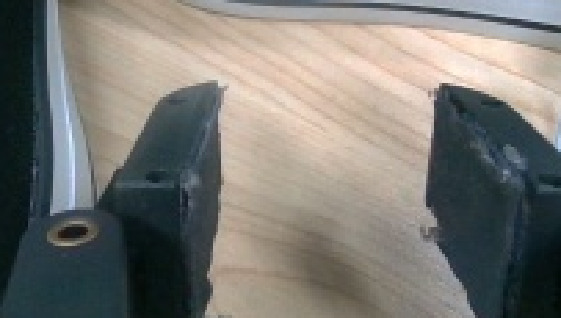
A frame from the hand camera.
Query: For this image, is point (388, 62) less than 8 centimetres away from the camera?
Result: No.
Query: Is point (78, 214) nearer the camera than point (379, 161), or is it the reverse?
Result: point (78, 214)
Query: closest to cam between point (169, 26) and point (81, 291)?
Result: point (81, 291)
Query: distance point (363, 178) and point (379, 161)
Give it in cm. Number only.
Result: 0.6
